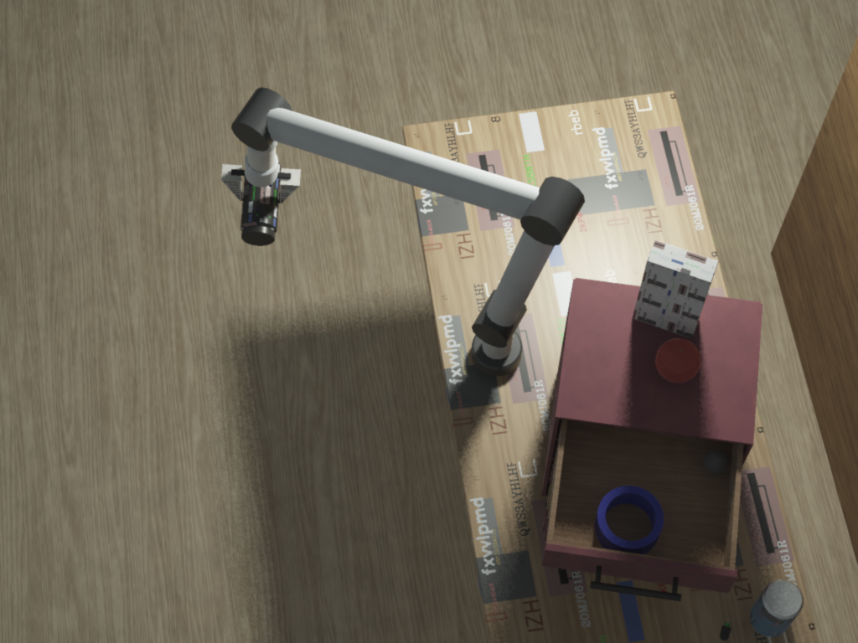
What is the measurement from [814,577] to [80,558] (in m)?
1.637

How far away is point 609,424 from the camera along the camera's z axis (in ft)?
7.818

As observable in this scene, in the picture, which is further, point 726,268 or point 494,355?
point 726,268

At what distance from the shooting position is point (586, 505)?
2.413m

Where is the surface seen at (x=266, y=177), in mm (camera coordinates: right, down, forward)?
(-276, -245, 2637)

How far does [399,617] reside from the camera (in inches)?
134.86

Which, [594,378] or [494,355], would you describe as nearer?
[594,378]

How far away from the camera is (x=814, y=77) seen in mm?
4045

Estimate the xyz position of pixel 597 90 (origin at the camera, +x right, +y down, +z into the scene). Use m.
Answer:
(0.437, -0.597, 4.030)

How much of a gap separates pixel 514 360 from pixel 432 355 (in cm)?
92.9

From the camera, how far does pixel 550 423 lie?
2762 millimetres

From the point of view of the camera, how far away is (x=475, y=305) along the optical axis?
9.424 feet

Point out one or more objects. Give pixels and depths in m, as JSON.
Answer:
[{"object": "jar", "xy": [260, 213], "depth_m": 2.742}, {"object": "can", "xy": [776, 608], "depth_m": 2.495}]

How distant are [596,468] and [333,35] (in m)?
2.007

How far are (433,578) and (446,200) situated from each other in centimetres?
94.3

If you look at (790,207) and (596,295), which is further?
(790,207)

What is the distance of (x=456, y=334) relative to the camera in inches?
112.06

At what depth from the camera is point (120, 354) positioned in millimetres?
3708
